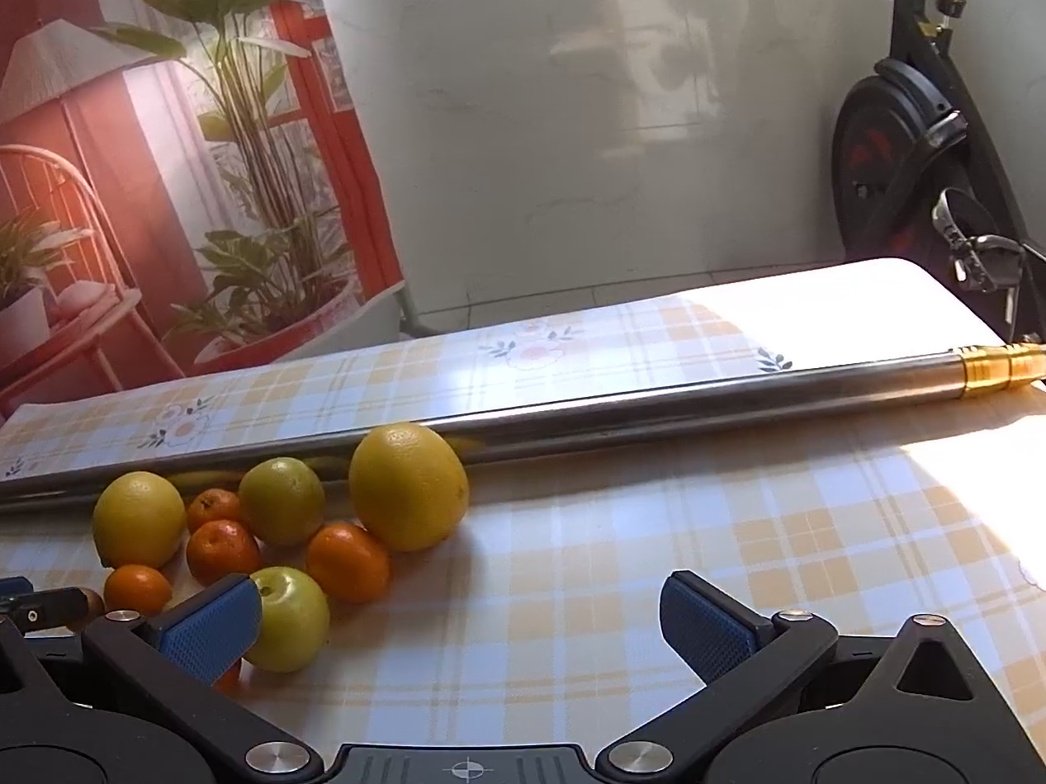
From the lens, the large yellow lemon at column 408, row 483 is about 0.272 metres away.
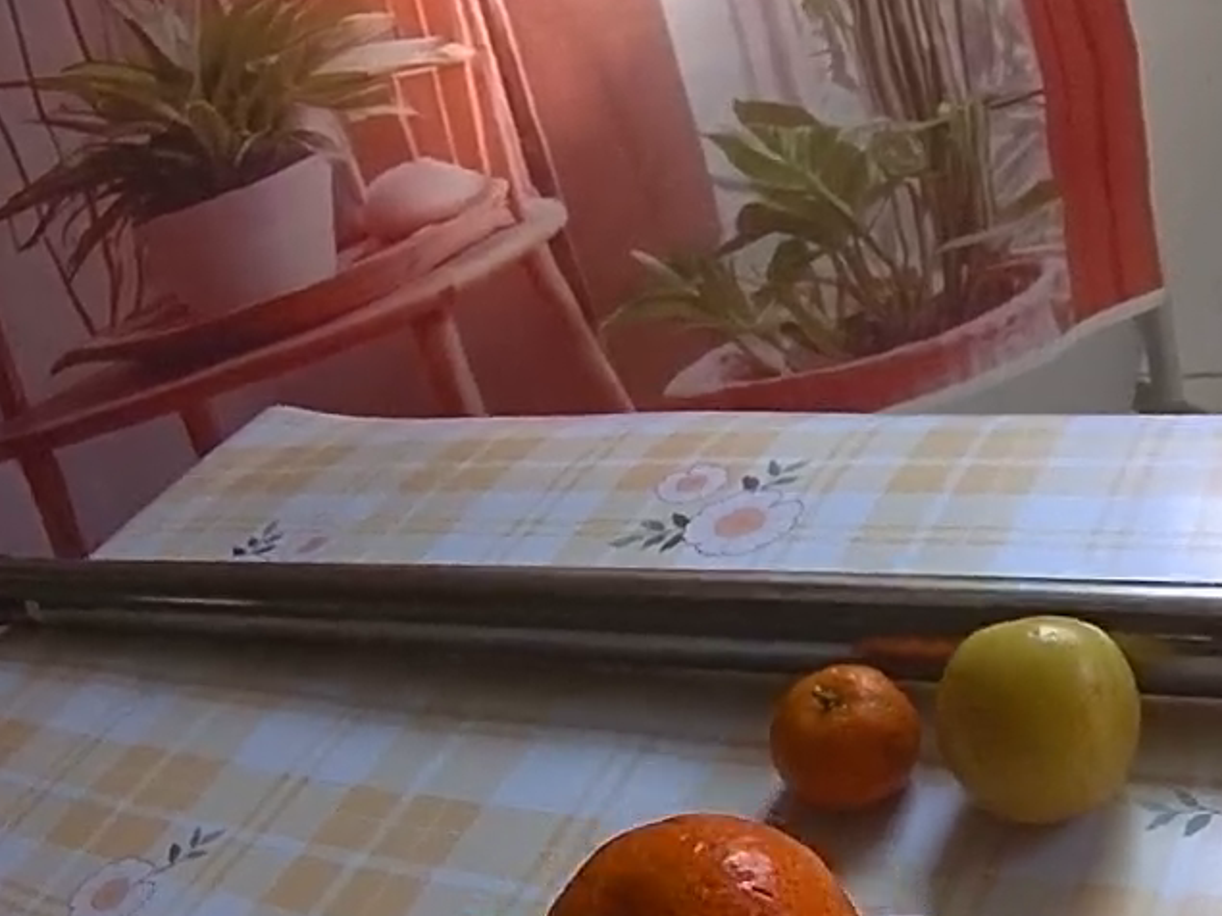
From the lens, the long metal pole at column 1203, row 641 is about 0.324 metres away.
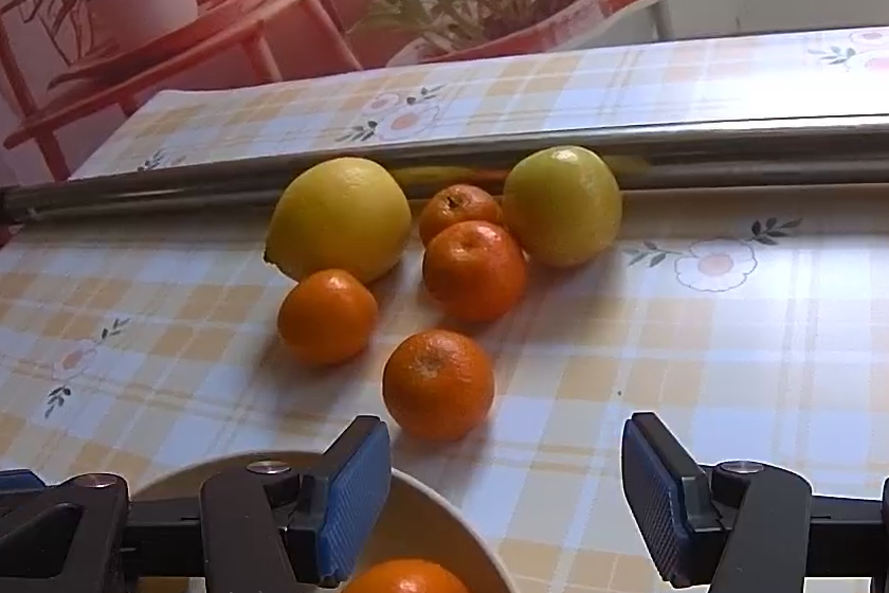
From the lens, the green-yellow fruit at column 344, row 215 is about 0.314 metres away.
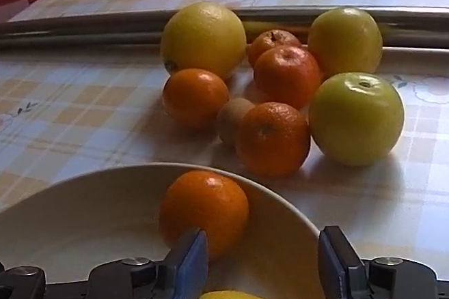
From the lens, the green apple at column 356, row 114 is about 0.233 metres away.
